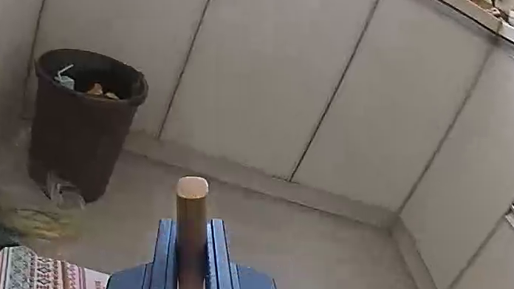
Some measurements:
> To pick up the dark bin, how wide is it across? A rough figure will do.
211 millimeters
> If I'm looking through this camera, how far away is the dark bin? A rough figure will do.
943 millimeters
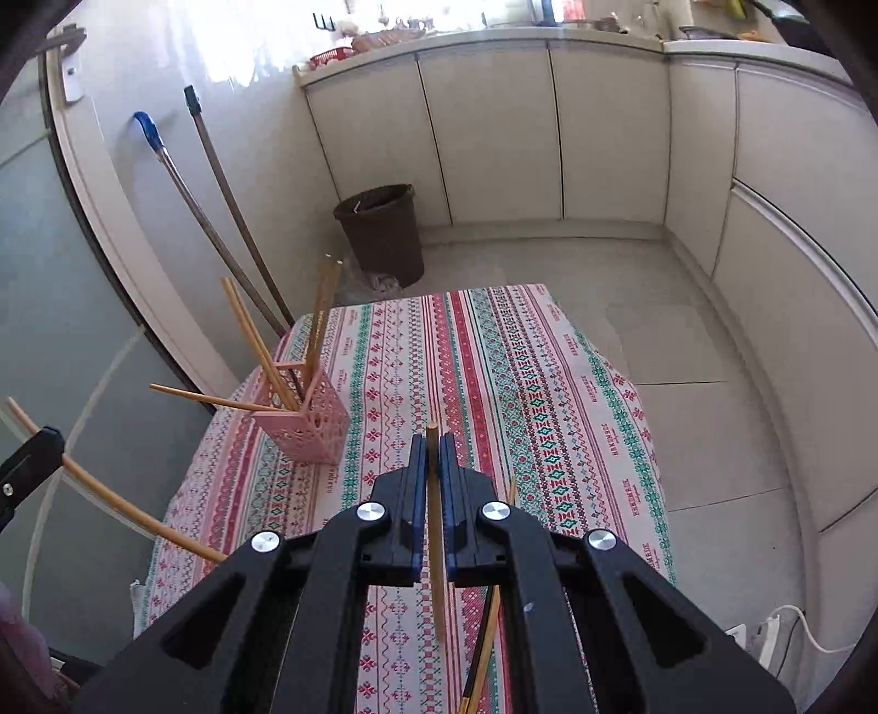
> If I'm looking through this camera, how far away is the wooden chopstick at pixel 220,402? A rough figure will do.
281 millimeters
